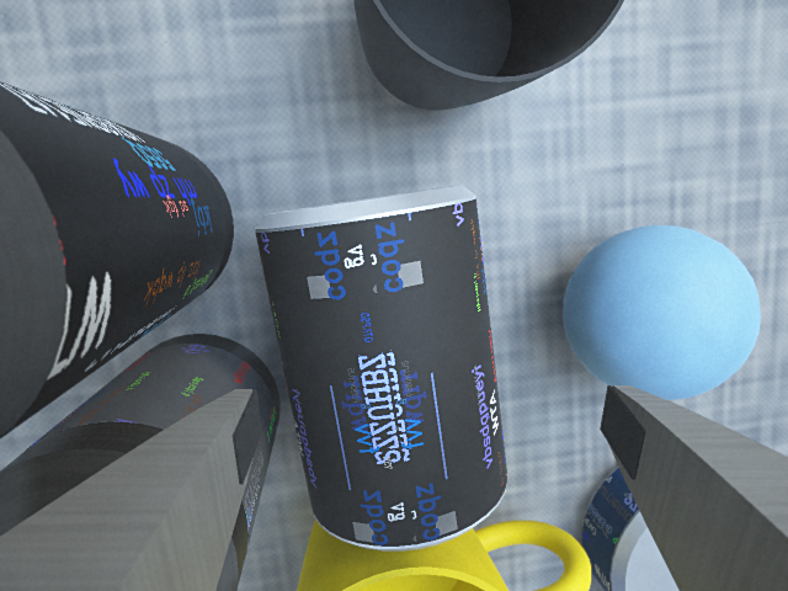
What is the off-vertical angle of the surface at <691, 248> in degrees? 37°.
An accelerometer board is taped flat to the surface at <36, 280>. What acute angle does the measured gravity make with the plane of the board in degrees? 0°.
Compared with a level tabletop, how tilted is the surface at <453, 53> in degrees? 0°.
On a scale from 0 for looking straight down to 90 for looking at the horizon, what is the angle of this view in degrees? 13°.
